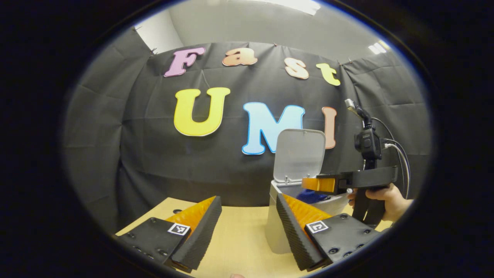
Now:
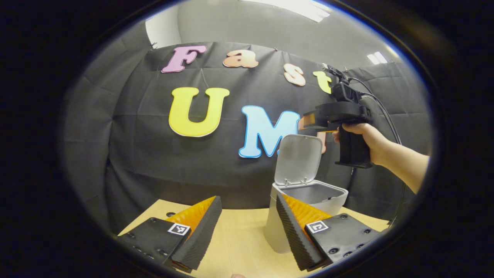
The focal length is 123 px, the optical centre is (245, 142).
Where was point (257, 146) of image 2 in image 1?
[261, 142]
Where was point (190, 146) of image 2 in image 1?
[195, 145]
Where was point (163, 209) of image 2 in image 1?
[171, 207]
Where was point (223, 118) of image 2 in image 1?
[225, 117]
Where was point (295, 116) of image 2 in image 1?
[299, 110]
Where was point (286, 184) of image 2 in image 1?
[286, 182]
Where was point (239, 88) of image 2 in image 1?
[240, 86]
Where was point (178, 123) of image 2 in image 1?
[182, 124]
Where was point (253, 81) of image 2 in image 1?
[253, 78]
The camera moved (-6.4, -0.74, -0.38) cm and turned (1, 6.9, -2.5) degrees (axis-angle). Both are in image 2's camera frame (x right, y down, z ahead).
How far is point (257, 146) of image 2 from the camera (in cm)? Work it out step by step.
Match in image 1: (261, 142)
Lens distortion: small
With the camera's turn undone = (261, 142) rotated by (-1, -6.9, 2.5) degrees = (246, 145)
Parallax in x = 246 - 257 = -11 px
Pixels from centre = 246 - 245 = 1 px
Depth = (focal length * move right - pixels from centre * move ahead) / parallax = (123 * (-6.4) - 1 * (-0.38)) / (-11) = (-787.2 - (-0.38)) / (-11) = -786.82 / (-11) = 71.5 cm
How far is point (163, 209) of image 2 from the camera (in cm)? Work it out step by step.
Match in image 1: (171, 207)
Lens distortion: too large to triangulate
Depth ≈ 49.0 cm
